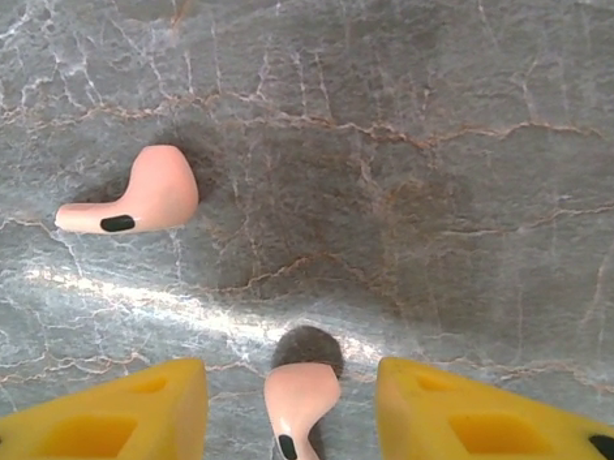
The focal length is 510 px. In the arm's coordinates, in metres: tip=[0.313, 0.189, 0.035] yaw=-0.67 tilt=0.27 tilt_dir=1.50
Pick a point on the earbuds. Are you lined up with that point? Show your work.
Earbuds: at (134, 197)
Where the gripper would land: (304, 329)
Gap right in the picture ~ -0.031 m
Gap up in the picture ~ 0.033 m
Picture right, in the arm's axes = (cos(yaw), sin(yaw)) = (cos(-0.67), sin(-0.67)) = (0.784, -0.621)
Picture up, in the arm's axes = (-sin(yaw), cos(yaw)) = (0.621, 0.784)
Move = gap right * picture right + gap up * picture up = -0.031 * (0.784, -0.621) + 0.033 * (0.621, 0.784) = (-0.004, 0.045) m
Target = tip + move = (0.313, 0.189) + (-0.004, 0.045) = (0.309, 0.234) m
Length of the move = sqrt((-0.004)**2 + 0.045**2) = 0.045 m
Lined up (within 0.02 m)? 0.045 >= 0.02, so no
